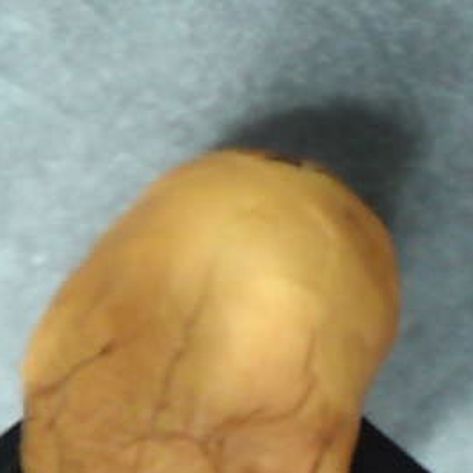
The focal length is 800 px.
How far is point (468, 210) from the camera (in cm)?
12.9
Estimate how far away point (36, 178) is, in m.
0.14
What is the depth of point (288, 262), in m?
0.10
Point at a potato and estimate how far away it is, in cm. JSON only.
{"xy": [203, 360], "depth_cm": 9.6}
